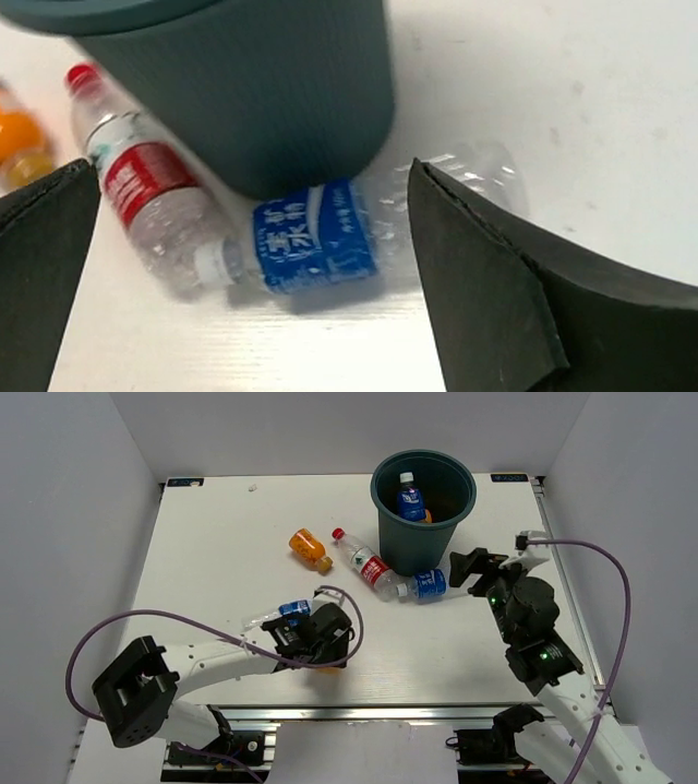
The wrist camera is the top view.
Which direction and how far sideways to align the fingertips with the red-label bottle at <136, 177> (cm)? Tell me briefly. Close to 9.4 cm to the left.
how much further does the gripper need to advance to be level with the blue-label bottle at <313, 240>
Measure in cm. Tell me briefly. Roughly 7.7 cm ahead of the tips.
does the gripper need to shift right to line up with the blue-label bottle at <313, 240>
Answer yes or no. Yes.
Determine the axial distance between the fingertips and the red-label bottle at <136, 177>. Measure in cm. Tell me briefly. 14.2 cm in the pointing direction.
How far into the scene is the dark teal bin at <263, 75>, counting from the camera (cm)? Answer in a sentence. The camera is 29.2 cm from the dark teal bin at <263, 75>.
